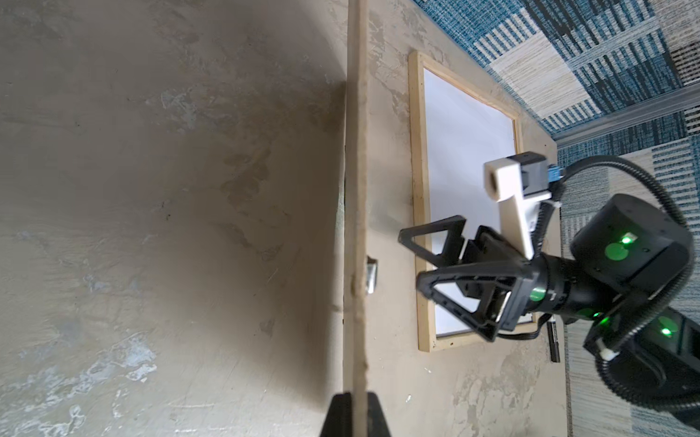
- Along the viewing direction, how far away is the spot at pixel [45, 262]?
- 23.4 centimetres.
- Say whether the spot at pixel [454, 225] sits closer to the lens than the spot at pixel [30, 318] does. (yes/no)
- No.
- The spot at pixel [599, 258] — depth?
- 27.8 centimetres.
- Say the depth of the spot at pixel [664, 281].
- 25.7 centimetres.
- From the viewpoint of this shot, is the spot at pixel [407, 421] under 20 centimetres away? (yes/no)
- No.
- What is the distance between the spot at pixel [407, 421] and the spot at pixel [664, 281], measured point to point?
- 31.5 centimetres.
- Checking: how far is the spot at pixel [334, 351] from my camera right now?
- 35.8 centimetres.
